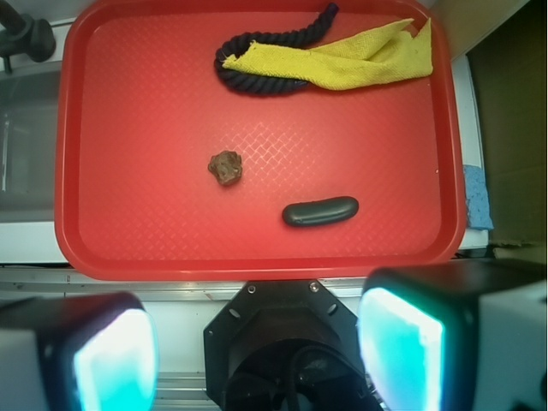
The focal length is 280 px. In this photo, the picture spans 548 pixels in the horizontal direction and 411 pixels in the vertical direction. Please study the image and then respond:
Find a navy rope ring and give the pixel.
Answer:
(257,78)

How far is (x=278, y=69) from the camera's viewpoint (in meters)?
0.280

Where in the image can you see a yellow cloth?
[343,61]

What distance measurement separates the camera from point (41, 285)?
0.282 metres

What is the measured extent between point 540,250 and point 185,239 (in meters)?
0.347

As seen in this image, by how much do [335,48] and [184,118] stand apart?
0.560 feet

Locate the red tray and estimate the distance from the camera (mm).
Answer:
[136,129], 290 mm

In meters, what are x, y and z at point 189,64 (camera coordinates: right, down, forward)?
(-0.075, -0.154, 0.295)

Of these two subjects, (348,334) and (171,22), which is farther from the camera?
(171,22)

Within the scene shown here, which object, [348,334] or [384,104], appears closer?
[348,334]

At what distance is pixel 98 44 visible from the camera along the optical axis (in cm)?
29.5

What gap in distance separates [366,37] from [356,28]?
0.043m

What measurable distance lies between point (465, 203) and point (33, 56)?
49.3cm

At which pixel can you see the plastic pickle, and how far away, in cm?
(321, 211), 27.1 cm

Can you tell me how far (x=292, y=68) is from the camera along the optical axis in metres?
0.280

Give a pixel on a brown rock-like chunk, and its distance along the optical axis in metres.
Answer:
[226, 168], 0.265 metres

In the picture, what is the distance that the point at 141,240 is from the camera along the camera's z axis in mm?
285

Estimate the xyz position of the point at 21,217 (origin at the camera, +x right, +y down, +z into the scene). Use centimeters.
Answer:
(-25.7, 0.9, 28.5)

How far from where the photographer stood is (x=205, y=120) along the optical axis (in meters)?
0.292

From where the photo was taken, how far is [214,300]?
0.284 meters

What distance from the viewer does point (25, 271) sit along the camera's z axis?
0.926 ft
